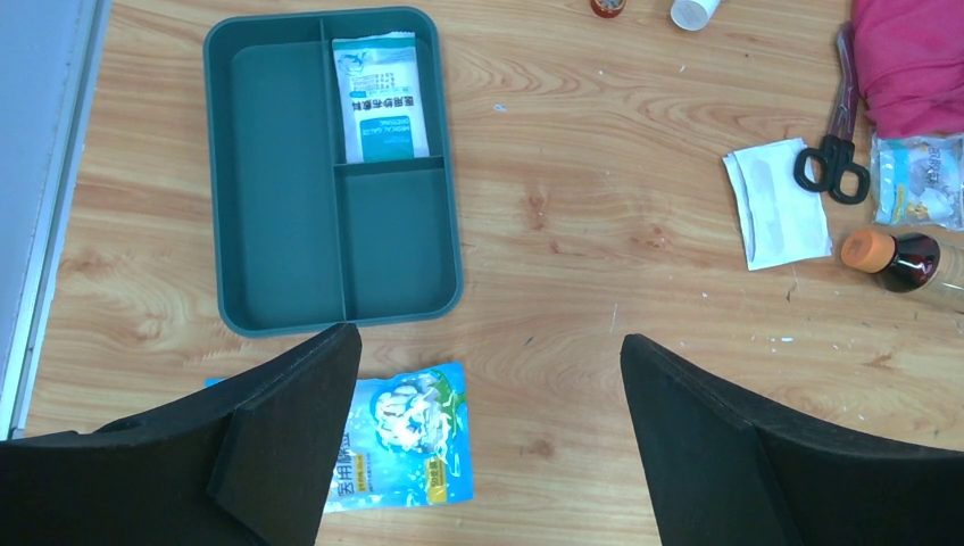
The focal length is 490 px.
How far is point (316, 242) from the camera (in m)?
0.343
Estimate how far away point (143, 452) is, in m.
0.058
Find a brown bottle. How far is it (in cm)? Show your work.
Position in the image: (915, 264)
Endpoints: (899, 291), (917, 233)
Span in pixels = sqrt((917 - 899)^2 + (291 - 233)^2) = 61 px
Actual span: about 4.1 cm
Depth = focal length * actual span / span in pixels = 490 * 4.1 / 61 = 32.9 cm
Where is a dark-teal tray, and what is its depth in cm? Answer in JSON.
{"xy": [335, 232], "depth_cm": 34.4}
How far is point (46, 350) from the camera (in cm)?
32.7
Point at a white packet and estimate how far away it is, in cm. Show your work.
Position in the image: (376, 63)
Endpoints: (373, 36), (388, 160)
Span in pixels = sqrt((388 - 373)^2 + (160 - 36)^2) = 125 px
Actual span: about 9.3 cm
Depth = focal length * actual span / span in pixels = 490 * 9.3 / 125 = 36.5 cm
